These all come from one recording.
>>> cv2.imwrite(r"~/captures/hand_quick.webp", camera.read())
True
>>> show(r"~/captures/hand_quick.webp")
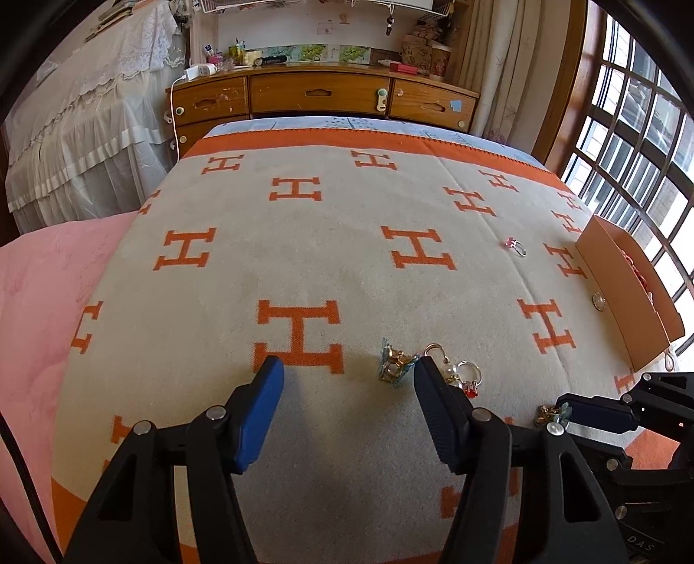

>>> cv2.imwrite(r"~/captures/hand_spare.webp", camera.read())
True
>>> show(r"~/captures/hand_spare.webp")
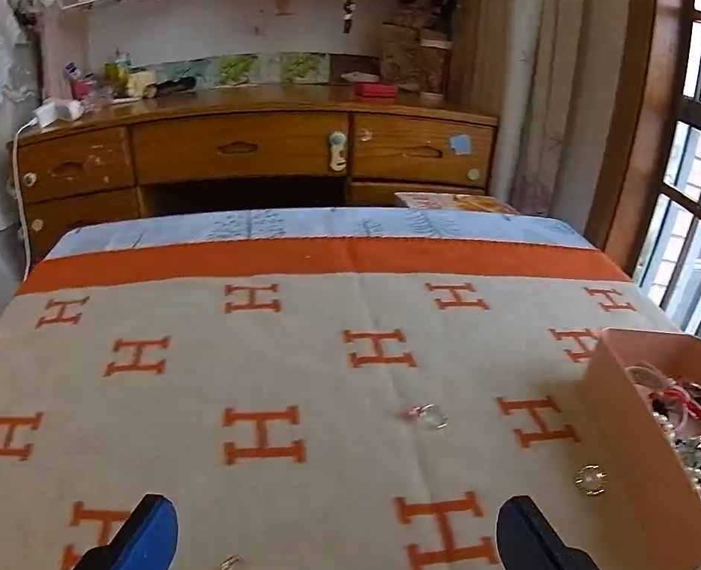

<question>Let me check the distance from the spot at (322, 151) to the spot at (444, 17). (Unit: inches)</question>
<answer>around 26.8 inches</answer>
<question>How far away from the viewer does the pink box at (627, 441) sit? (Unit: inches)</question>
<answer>around 9.2 inches</answer>
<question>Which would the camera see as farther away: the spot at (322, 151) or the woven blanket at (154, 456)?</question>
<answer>the spot at (322, 151)</answer>
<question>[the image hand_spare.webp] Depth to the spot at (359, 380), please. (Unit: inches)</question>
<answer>around 11.6 inches</answer>
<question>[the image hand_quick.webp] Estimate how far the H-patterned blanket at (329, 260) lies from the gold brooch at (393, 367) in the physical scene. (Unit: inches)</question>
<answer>around 3.2 inches</answer>
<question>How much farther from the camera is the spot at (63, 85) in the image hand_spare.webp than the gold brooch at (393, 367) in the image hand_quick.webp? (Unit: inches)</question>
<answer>38.2 inches</answer>
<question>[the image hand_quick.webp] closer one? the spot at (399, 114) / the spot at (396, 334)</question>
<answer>the spot at (396, 334)</answer>
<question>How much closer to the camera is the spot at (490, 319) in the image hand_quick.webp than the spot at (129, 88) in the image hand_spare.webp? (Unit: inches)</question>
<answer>40.3 inches</answer>
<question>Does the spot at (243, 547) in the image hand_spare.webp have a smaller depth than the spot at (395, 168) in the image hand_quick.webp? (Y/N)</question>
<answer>Y</answer>
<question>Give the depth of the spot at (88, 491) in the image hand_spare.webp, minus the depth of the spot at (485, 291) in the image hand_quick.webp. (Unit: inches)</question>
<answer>1.4 inches</answer>
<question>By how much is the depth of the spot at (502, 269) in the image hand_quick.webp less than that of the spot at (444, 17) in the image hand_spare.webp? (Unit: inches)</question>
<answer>41.6 inches</answer>
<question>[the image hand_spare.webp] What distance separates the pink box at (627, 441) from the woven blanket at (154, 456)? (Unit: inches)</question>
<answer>around 11.1 inches</answer>
